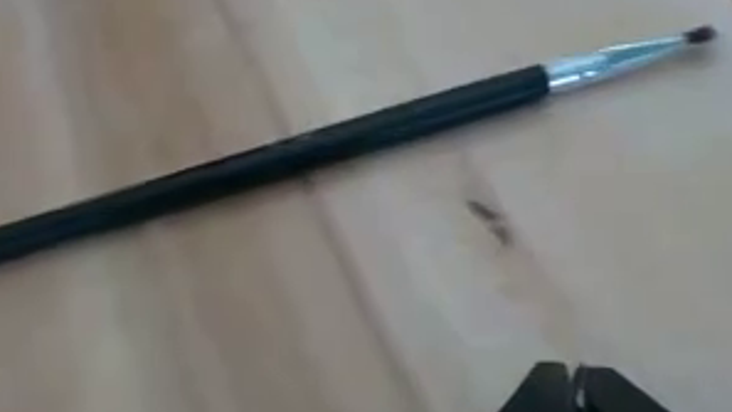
Of the pair the spot at (3, 161) and the spot at (467, 331), the one farther out is the spot at (3, 161).
From the spot at (3, 161) to the spot at (380, 230) it is 2.5 inches.
The depth of the spot at (35, 284) is 5.0 inches.
Along the camera's viewing axis, the spot at (703, 97) is 5.5 inches out.
The spot at (703, 97) and the spot at (35, 284) are 4.5 inches apart.
In camera coordinates, the spot at (380, 230) has a depth of 5.0 inches.
